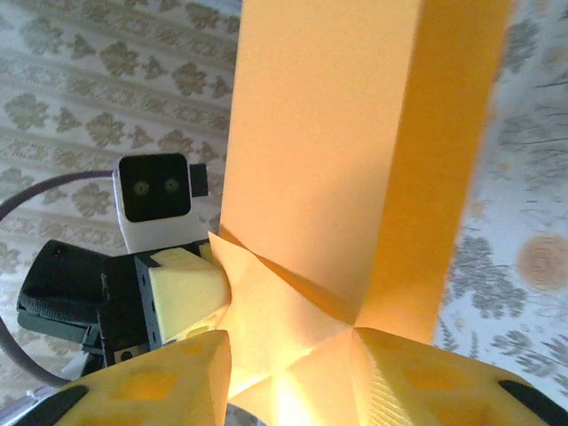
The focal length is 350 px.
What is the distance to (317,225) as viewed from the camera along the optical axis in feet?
0.346

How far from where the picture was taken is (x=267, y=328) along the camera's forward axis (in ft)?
0.418

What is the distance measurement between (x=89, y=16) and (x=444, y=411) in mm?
839

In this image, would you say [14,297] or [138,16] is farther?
[138,16]

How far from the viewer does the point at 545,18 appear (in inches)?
11.22

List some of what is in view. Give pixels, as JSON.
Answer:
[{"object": "paper", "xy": [338, 133]}]

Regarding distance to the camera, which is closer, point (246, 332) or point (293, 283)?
point (293, 283)

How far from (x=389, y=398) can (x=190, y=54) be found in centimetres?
78.1

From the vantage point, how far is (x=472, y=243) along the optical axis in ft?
1.030

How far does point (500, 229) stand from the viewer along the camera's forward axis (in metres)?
0.289

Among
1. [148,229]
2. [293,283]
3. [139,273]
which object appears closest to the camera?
[293,283]

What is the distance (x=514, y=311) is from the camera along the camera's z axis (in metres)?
0.264

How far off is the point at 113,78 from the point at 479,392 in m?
0.787

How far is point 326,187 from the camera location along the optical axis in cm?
10.2

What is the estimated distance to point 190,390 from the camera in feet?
0.201

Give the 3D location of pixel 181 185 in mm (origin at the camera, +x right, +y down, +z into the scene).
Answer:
(-67, -18, 222)

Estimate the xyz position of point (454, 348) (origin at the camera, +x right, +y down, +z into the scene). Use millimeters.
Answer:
(152, 122, 310)

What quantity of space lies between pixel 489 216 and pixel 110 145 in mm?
672
